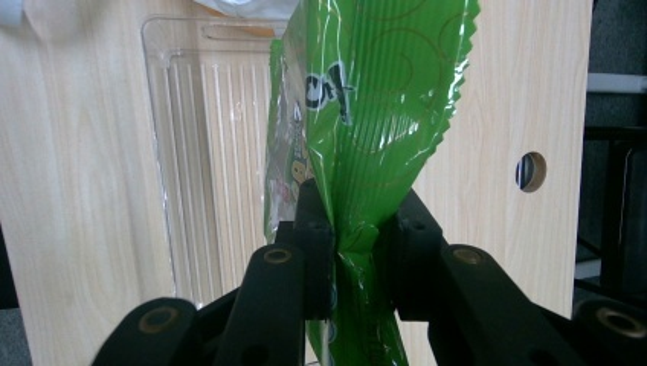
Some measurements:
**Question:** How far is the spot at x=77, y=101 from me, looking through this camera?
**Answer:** 9.9 in.

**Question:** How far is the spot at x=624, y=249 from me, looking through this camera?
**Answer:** 32.0 in.

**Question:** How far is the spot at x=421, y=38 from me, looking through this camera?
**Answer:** 2.6 in.

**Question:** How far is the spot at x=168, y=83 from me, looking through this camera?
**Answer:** 10.6 in.

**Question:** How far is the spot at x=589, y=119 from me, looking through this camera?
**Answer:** 48.7 in.

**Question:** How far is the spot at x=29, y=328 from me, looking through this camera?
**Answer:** 10.3 in.

